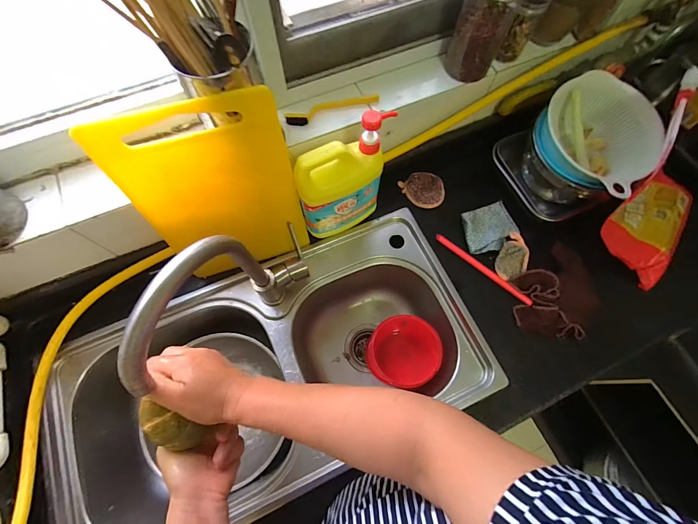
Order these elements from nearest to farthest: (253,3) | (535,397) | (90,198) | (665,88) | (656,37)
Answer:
(253,3)
(90,198)
(535,397)
(656,37)
(665,88)

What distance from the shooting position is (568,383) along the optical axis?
1.835ft

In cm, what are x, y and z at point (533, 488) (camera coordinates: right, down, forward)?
(11.4, 14.0, 19.8)

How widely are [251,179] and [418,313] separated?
18.40 inches

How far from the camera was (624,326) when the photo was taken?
2.350ft

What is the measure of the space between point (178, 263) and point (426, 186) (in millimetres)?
523

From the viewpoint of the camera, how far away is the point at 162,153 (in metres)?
0.409

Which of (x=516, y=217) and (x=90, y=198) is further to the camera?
(x=516, y=217)

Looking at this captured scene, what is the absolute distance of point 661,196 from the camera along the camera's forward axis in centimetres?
60.6

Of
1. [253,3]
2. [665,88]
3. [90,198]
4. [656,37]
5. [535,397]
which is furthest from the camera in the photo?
[665,88]

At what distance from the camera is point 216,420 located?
1.146 ft

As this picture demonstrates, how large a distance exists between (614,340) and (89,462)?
3.485ft

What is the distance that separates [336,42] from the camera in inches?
20.17

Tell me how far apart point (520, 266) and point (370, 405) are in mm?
462

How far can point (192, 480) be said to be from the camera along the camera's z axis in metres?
0.356

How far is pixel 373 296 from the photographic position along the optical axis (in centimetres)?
78.3

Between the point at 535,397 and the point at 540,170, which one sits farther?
the point at 540,170

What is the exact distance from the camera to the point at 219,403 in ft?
1.160

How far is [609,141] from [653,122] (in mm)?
70

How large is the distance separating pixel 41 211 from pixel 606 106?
3.213 feet

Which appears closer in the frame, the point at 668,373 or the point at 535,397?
the point at 535,397

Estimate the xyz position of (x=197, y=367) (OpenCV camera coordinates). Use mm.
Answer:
(-169, 118, 359)

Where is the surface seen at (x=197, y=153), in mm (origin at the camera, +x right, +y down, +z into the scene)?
(-200, -143, 425)
